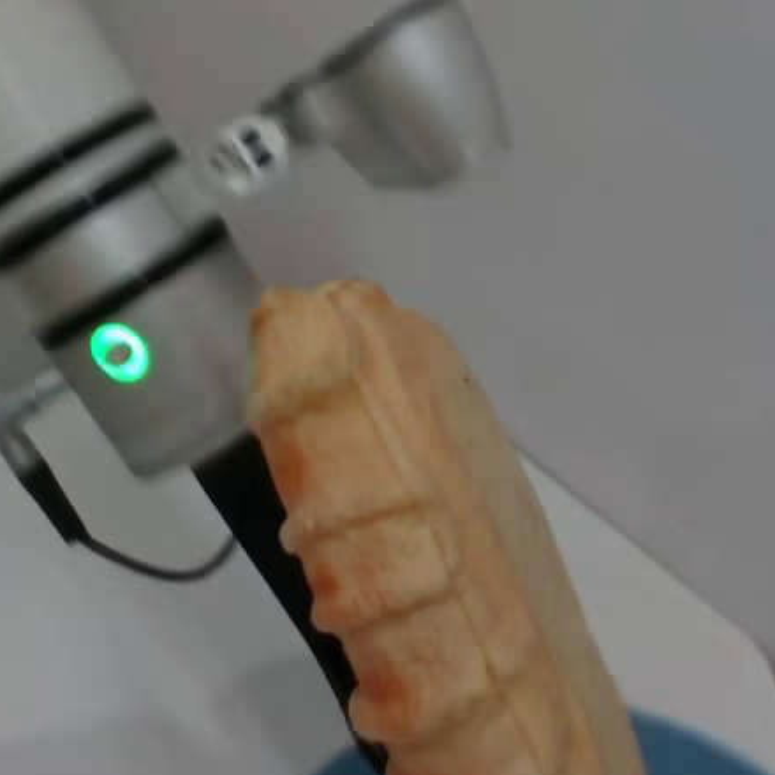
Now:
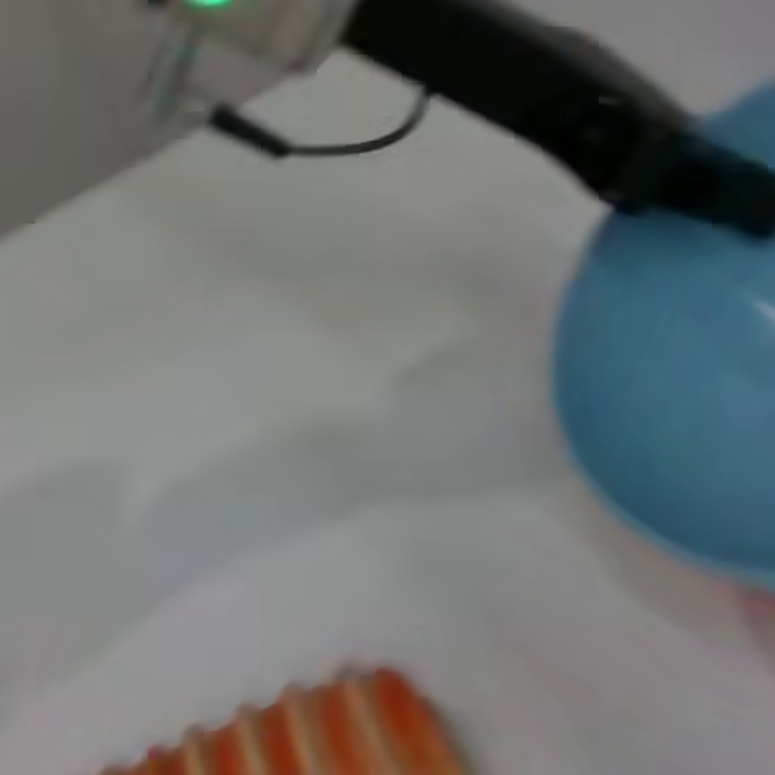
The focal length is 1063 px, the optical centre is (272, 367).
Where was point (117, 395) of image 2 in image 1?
out of view
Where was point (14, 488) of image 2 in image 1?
out of view
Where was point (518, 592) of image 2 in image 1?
out of view
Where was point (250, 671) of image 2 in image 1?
out of view
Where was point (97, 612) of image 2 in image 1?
out of view
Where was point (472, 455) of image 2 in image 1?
out of view
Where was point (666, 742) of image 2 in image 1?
out of view
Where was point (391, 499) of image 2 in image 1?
out of view
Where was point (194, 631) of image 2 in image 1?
out of view
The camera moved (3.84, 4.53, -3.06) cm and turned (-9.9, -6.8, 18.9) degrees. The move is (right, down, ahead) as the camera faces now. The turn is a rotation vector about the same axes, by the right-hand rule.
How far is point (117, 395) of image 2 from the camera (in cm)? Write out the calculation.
In image 1: out of view, so can't triangulate
Depth ≈ 56.6 cm
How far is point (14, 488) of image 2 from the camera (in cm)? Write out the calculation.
In image 1: out of view, so can't triangulate
Depth ≈ 53.1 cm
